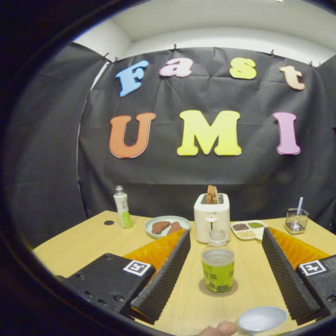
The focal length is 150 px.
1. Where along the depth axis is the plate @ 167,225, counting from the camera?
60.3 cm.
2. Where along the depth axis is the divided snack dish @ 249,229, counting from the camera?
48.4 cm.
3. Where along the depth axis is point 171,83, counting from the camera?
83.4 cm.
